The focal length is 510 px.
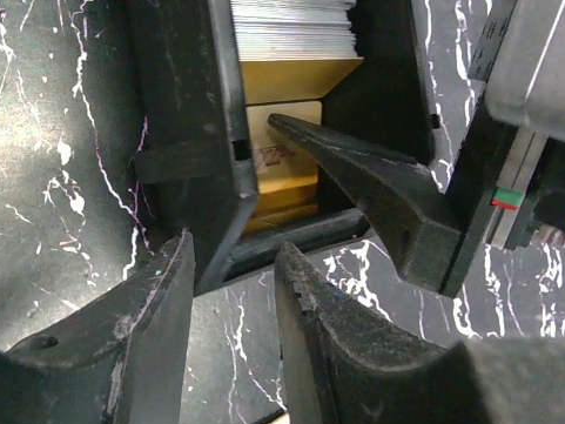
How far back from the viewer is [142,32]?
0.20m

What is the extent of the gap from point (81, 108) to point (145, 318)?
0.490 feet

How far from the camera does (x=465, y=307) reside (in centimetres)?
39.9

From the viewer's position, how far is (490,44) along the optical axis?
7.81 inches

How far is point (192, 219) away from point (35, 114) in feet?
0.25

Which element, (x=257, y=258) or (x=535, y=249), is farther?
(x=535, y=249)

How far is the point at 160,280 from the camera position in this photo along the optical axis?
0.11 meters

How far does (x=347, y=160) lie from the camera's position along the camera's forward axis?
0.20 metres

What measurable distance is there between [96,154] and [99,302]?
0.13 m

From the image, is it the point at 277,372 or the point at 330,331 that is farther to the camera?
the point at 277,372

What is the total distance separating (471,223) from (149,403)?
101 millimetres

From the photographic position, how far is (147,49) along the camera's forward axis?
20.4cm

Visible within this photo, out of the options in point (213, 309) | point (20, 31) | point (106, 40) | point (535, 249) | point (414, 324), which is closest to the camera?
point (20, 31)

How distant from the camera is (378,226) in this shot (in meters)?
0.18

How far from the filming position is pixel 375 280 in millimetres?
331

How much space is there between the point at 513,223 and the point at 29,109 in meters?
0.18

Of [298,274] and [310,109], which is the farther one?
[310,109]

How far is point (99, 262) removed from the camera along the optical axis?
0.21 meters

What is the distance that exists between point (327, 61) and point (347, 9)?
3.0 centimetres

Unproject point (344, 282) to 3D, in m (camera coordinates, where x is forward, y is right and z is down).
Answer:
(0.312, 0.037, 0.042)

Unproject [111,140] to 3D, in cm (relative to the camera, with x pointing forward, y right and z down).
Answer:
(21.7, -7.6, -3.1)

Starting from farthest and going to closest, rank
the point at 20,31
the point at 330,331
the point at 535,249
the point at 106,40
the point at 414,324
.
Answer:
the point at 535,249 → the point at 414,324 → the point at 106,40 → the point at 20,31 → the point at 330,331

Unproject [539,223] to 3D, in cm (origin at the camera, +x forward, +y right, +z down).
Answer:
(14.8, 7.2, 0.3)
